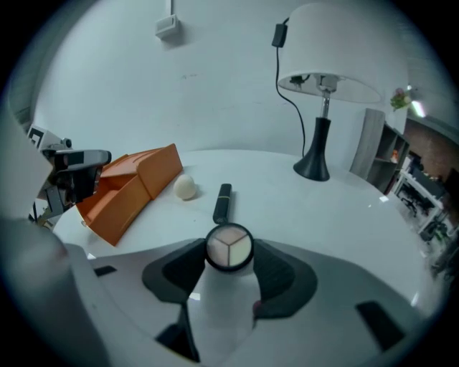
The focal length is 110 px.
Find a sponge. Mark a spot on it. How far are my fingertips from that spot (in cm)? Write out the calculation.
Where the fingertips would meet: at (224, 235), depth: about 10.7 cm
Sponge: at (185, 188), depth: about 18.6 cm
Ahead = object depth - fingertip depth = 18.6 - 10.7 = 7.9 cm
Right of the fingertips: about -7.5 cm
Down from the fingertips: about -4.7 cm
Total distance = sqrt(ahead^2 + right^2 + down^2) = sqrt(7.9^2 + (-7.5)^2 + (-4.7)^2) = 11.9 cm
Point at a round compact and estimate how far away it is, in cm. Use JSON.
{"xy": [229, 248], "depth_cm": 9.7}
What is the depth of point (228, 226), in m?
0.107
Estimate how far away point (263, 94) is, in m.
0.343
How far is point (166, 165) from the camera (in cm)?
24.3
